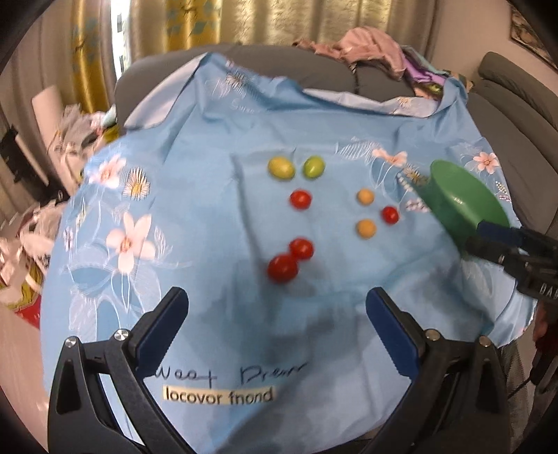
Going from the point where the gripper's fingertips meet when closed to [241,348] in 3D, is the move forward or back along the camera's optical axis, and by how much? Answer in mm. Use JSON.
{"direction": "forward", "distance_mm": 41}

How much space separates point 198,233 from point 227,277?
0.074 meters

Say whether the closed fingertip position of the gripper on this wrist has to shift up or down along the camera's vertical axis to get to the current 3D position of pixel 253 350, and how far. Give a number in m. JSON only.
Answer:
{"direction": "down", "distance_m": 0.076}

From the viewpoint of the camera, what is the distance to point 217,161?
307 millimetres

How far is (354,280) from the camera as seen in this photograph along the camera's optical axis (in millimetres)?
232

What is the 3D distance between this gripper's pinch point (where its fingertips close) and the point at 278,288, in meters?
0.089

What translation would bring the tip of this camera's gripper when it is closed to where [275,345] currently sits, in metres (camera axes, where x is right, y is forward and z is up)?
(-0.004, 0.040, -0.070)

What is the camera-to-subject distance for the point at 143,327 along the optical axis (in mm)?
67

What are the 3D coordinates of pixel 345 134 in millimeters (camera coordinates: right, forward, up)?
(161, 473, 230)

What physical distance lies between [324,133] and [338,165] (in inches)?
5.38

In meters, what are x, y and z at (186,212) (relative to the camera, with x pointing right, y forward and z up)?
(-0.127, 0.270, 0.021)

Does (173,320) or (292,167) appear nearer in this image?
(173,320)

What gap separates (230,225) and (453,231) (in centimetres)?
31.2

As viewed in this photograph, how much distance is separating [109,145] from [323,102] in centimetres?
61.5

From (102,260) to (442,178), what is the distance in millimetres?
588

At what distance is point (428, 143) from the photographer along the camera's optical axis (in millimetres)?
565

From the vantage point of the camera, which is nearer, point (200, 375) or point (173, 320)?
point (173, 320)

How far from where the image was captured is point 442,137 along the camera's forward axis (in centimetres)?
59.1

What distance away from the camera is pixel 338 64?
53.6 centimetres

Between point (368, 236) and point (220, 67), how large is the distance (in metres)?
0.551

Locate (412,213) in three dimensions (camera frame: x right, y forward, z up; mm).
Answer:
(206, 286, 23)

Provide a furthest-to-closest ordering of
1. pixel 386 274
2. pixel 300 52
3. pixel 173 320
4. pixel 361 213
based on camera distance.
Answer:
pixel 300 52, pixel 361 213, pixel 386 274, pixel 173 320

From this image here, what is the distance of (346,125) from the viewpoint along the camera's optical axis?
0.510 m

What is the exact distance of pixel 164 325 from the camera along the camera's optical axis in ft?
0.255

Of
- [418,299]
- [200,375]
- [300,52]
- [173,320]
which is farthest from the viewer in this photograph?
[300,52]

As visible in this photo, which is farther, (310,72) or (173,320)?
(310,72)

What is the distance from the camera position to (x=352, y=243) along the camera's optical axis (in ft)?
0.876
